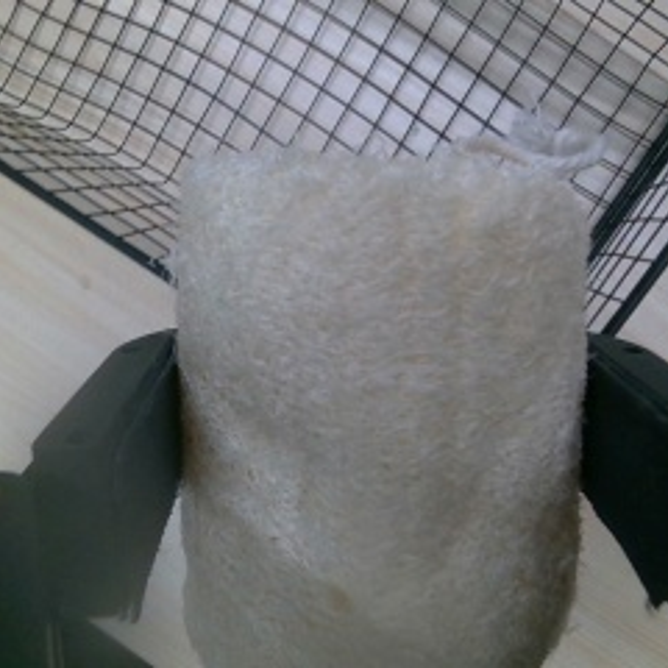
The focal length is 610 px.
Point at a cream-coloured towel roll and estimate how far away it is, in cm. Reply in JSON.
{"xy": [382, 274], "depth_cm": 7.1}
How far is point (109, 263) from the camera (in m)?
0.27
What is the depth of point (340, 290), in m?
0.07
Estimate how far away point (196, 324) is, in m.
0.08
